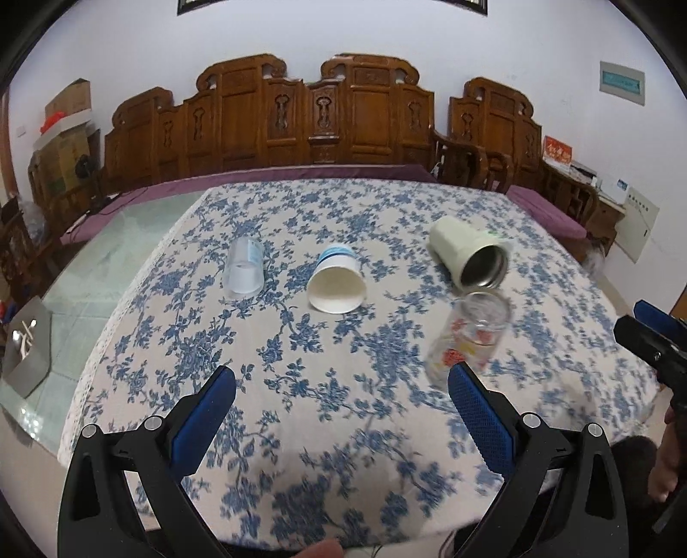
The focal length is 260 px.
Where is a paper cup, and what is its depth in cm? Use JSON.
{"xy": [337, 281], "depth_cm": 31.4}
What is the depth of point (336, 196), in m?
0.623
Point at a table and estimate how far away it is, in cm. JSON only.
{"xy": [301, 429], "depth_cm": 22.1}
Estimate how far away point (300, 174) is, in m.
1.120
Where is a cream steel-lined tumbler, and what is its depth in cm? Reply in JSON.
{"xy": [470, 253], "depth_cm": 31.5}
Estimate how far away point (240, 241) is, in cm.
36.5
